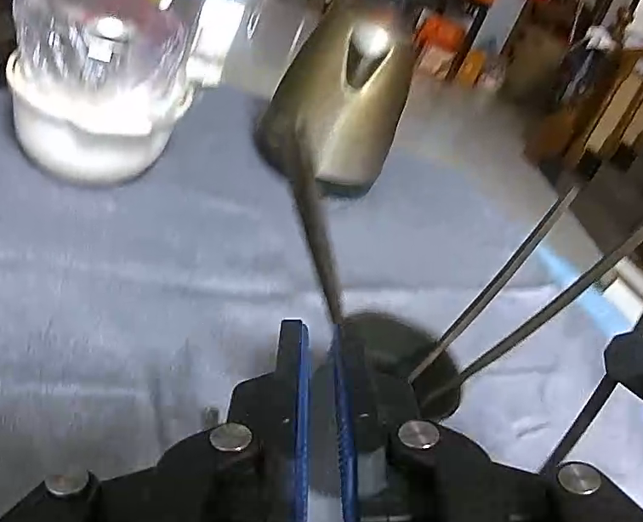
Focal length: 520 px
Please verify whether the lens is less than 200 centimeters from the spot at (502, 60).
No.
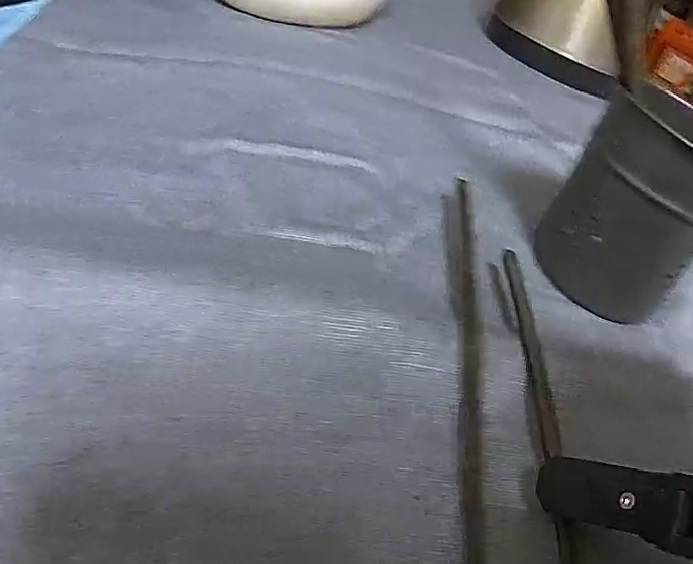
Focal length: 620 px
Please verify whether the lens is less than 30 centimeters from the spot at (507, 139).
No.
